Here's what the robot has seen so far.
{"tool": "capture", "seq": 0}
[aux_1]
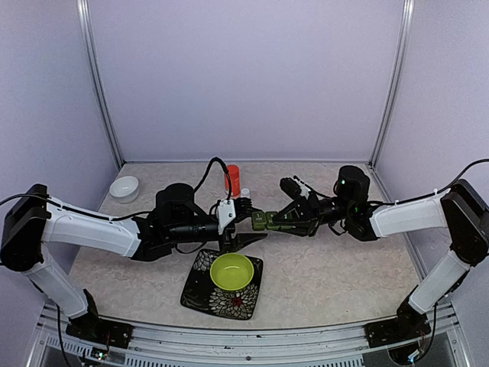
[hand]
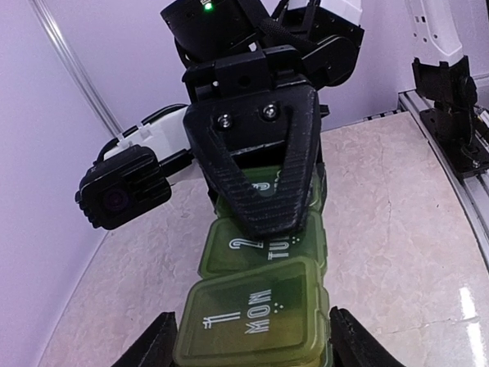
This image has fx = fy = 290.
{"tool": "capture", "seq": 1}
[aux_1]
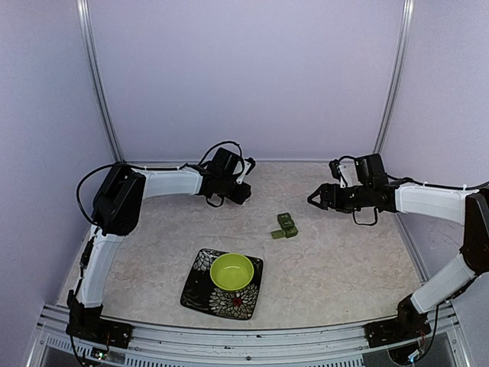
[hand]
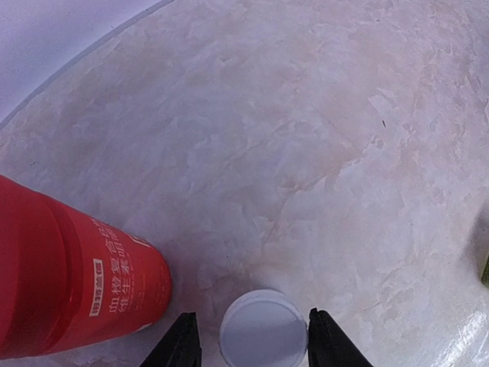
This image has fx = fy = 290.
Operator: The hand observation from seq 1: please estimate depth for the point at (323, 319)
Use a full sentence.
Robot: Seen from the camera, the point at (323, 319) lies at a depth of 8 cm.
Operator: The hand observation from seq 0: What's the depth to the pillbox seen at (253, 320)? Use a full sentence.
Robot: The camera's distance to the pillbox seen at (253, 320) comes out to 7 cm.
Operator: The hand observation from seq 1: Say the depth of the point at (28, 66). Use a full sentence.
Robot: The point at (28, 66) appears at a camera distance of 21 cm.
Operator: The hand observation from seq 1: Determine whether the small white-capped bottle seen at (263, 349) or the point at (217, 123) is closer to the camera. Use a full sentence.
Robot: Comparing how far the small white-capped bottle seen at (263, 349) and the point at (217, 123) are from the camera, the nearer is the small white-capped bottle seen at (263, 349).
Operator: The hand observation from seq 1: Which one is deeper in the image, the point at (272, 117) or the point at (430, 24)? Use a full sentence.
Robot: Of the point at (430, 24) and the point at (272, 117), the camera is farther from the point at (430, 24).
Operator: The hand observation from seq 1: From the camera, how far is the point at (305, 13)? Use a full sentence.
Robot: The depth of the point at (305, 13) is 21 cm.
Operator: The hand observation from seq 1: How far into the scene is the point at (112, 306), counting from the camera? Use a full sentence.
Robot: The distance between the lens and the point at (112, 306) is 8 cm.
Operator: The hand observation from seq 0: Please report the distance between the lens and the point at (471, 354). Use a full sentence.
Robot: The point at (471, 354) lies at roughly 18 cm from the camera.
